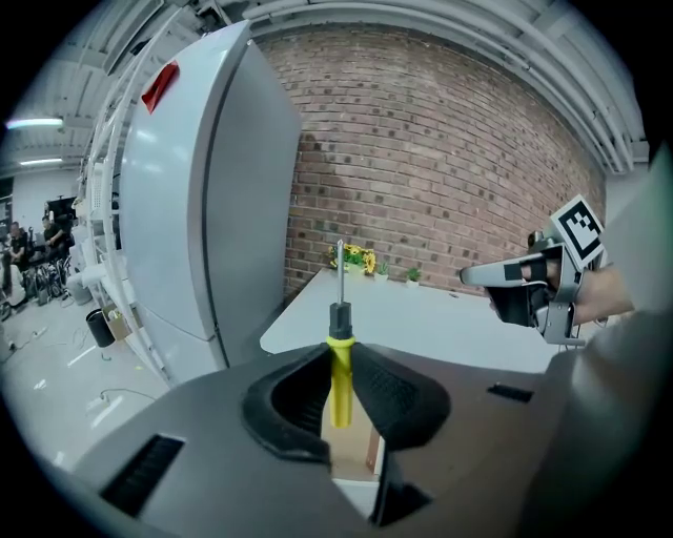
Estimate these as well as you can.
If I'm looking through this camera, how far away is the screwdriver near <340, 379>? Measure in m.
0.099 m.

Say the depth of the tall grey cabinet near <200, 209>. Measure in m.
0.262 m.

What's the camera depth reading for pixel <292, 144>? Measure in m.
0.584 m.

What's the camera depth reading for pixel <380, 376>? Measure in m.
0.072 m.

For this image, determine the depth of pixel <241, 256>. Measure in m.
0.449 m.

